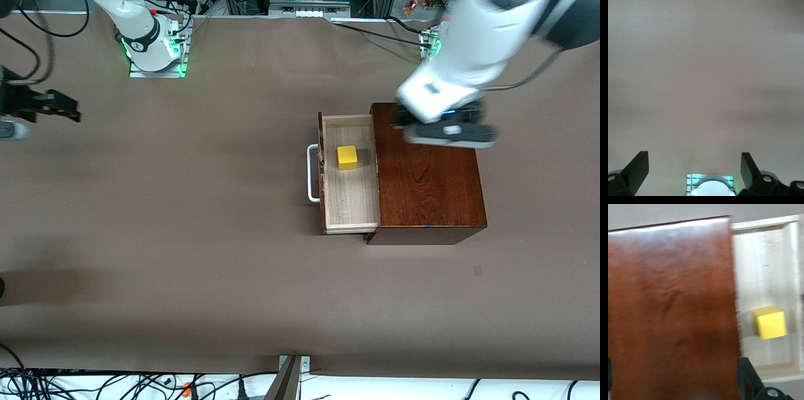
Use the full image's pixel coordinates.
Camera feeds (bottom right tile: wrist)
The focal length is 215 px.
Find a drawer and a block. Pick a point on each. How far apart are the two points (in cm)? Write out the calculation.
Drawer: at (769, 257), depth ~ 44.7 cm
Block: at (769, 321), depth ~ 41.6 cm
Offset in the image plane ~ 12.9 cm
Depth offset = 44.7 - 41.6 = 3.1 cm
Distance = sqrt(offset in the image plane**2 + depth offset**2) = sqrt(12.9**2 + 3.1**2) = 13.3 cm
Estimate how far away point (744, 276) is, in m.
0.45
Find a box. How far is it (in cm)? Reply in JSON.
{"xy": [665, 313], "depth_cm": 37.3}
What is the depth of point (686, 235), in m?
0.35
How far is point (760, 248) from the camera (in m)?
0.45
